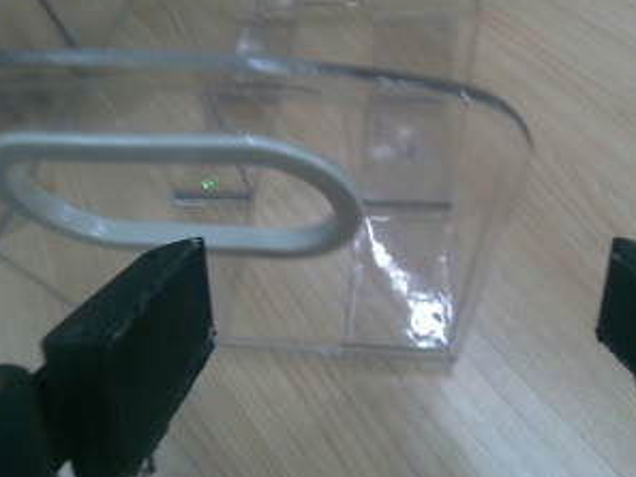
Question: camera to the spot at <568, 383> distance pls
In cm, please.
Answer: 18 cm.

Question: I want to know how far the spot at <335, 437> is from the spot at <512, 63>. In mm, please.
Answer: 238 mm.

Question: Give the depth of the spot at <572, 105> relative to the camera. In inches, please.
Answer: 10 in.

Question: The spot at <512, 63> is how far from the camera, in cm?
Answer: 28 cm.

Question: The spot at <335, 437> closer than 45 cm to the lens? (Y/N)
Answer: Y.

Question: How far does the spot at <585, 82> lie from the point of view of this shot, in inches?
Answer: 10 in.

